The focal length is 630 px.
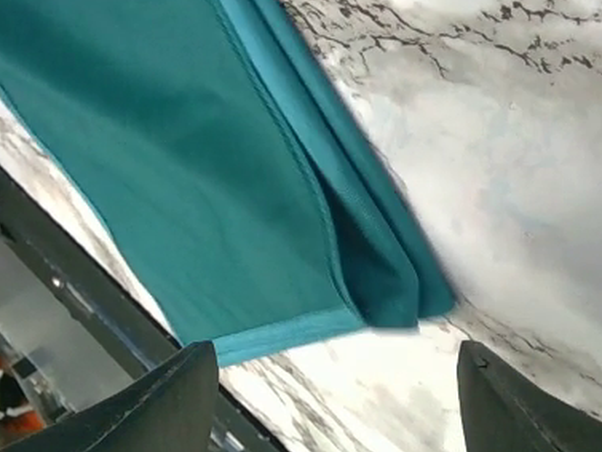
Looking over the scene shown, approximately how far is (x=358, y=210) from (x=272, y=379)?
163mm

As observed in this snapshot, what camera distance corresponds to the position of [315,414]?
30.3cm

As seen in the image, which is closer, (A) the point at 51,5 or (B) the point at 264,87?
(B) the point at 264,87

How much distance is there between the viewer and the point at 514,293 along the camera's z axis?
6.40 inches

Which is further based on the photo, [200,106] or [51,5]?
[51,5]

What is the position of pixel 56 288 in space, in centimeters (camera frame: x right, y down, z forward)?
(-20.5, 5.3, 54.5)

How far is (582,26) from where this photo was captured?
116mm

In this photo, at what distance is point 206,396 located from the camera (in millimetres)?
137

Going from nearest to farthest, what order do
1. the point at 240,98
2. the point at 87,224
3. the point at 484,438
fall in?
the point at 484,438, the point at 240,98, the point at 87,224

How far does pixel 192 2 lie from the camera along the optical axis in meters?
0.196

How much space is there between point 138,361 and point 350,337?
11.41 inches

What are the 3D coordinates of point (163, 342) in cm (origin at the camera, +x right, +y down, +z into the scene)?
(-9.1, 7.8, 42.3)

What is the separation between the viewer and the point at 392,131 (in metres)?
0.167

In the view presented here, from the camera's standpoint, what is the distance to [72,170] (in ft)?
1.158

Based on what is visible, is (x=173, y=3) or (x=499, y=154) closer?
(x=499, y=154)

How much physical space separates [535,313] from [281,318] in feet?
0.423

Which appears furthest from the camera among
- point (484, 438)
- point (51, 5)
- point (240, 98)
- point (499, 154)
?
point (51, 5)

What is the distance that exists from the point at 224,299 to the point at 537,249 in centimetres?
18.0

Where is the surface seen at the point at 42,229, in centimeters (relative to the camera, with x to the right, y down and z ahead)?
(-19.3, 0.3, 49.1)

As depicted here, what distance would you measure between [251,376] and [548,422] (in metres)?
0.263

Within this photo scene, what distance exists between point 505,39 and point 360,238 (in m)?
0.077

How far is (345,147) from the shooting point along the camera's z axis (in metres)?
0.178

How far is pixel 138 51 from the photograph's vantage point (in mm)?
234
